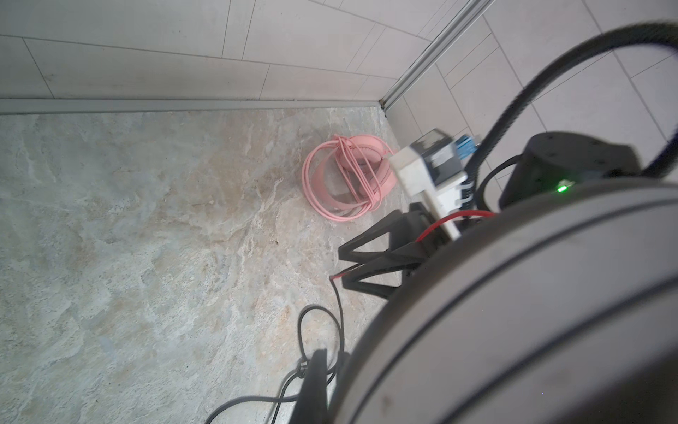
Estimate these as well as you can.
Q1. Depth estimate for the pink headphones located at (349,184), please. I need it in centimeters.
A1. Its depth is about 58.1 cm.

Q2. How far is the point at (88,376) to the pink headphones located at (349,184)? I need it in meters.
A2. Somewhere around 0.519 m.

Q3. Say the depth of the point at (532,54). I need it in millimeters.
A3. I'd say 536 mm.

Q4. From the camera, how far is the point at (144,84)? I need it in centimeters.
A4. Around 39.9 cm.

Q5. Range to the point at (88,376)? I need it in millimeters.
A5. The point at (88,376) sits about 275 mm away.

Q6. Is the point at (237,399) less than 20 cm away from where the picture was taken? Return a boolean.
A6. False

